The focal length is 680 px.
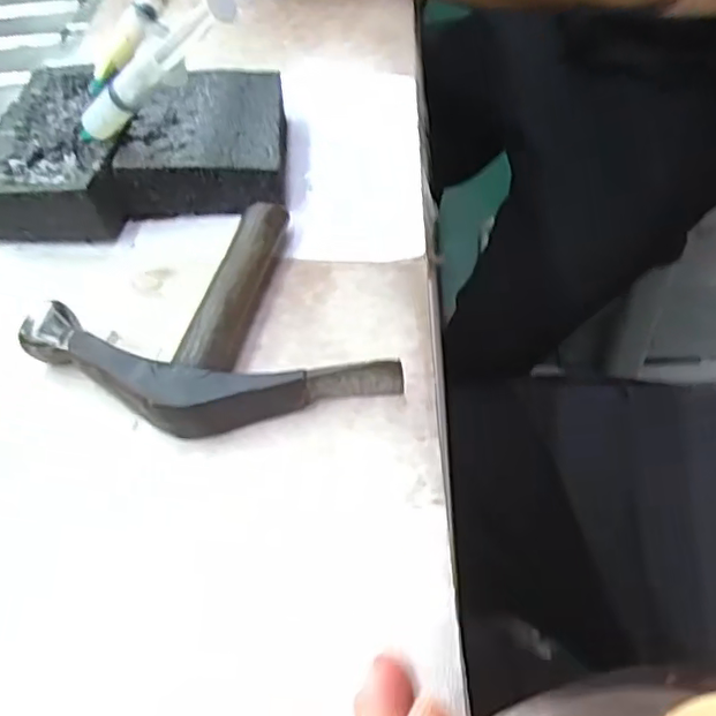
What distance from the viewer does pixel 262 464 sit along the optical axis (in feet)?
0.949

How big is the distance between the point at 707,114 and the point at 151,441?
1.994 feet

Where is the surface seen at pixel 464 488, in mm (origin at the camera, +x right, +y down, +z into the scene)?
(79, 97, 500)

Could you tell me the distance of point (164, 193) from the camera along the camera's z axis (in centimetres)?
37.7

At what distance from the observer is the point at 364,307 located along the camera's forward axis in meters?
0.338

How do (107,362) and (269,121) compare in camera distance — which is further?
(269,121)

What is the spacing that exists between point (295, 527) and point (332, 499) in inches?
0.72

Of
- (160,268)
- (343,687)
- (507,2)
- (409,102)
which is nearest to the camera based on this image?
(343,687)

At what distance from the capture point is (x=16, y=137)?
1.305 ft

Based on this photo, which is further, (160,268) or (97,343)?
(160,268)

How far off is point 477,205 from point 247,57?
0.873 meters

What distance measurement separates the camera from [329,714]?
0.773ft

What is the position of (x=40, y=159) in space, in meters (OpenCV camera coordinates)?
(-0.174, -0.109, 0.389)

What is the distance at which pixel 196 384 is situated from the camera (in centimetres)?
28.8

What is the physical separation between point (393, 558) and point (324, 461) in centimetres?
5.1

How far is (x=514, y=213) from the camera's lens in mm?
712

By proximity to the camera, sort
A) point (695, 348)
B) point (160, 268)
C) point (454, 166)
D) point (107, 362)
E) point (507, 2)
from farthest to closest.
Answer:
point (695, 348) → point (454, 166) → point (507, 2) → point (160, 268) → point (107, 362)

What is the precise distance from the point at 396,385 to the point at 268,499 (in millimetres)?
73

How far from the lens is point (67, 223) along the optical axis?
0.376m

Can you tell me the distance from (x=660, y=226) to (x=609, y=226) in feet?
0.178

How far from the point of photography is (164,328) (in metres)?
0.339

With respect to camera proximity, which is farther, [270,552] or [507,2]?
[507,2]

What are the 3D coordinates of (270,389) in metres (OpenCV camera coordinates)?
(-0.037, 0.013, 0.287)
